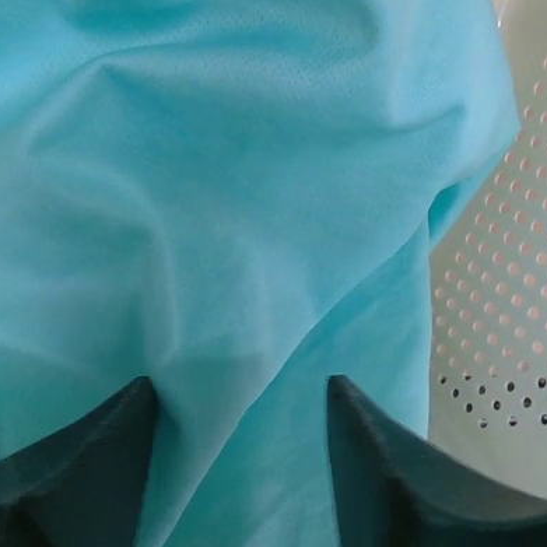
Align with the t-shirt at x=168, y=164: left or right?
left
What is the projected distance from the fingertips to the t-shirt at x=168, y=164 along the approach direction (centimetres)?
5
